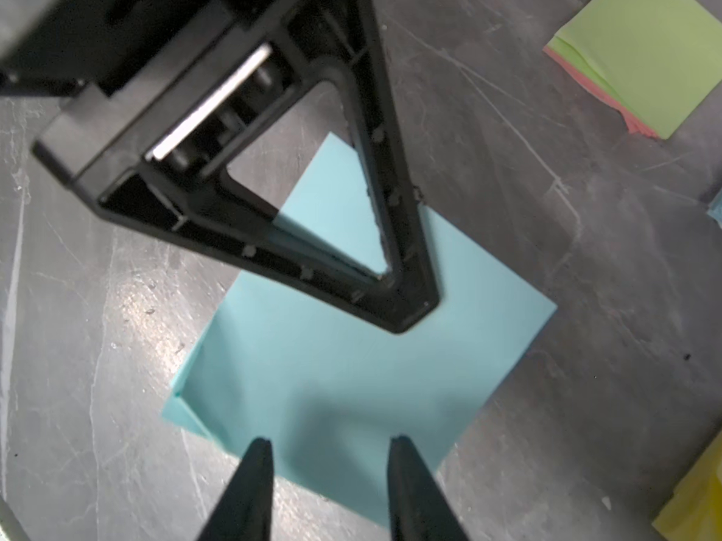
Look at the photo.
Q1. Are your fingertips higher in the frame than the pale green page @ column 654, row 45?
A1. No.

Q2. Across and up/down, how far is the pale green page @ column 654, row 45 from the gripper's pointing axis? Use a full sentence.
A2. To center the pale green page @ column 654, row 45 on the tool axis, the gripper moves 7.0 inches right and 2.8 inches up.

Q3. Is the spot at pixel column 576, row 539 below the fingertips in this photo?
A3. Yes.

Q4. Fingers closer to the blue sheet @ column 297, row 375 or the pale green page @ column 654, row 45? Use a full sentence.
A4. Considering the pale green page @ column 654, row 45 and the blue sheet @ column 297, row 375, the one nearest the gripper tips turns out to be the blue sheet.

